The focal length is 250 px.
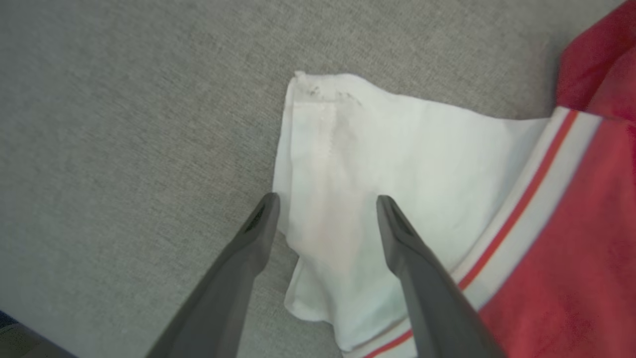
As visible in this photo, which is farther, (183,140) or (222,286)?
(183,140)

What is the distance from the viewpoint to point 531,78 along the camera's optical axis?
11.7cm

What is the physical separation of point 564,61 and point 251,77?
0.151 metres

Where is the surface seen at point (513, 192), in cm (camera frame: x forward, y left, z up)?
(11.5, -9.4, -0.7)

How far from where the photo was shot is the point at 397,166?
11.6cm

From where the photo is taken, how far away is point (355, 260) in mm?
116

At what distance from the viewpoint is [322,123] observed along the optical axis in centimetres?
10.8

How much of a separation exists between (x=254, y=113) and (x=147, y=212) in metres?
0.073

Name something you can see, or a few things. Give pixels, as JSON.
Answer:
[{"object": "garment", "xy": [571, 239]}]

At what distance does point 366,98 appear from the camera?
108 mm

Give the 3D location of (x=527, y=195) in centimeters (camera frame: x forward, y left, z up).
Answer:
(11.2, -9.9, -0.8)

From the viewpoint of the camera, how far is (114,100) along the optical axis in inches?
4.33

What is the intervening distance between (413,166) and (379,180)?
0.062 ft

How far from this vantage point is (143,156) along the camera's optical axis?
0.114 meters

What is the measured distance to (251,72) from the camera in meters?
0.110

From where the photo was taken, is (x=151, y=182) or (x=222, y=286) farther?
(x=151, y=182)

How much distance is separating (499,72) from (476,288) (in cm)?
10.6
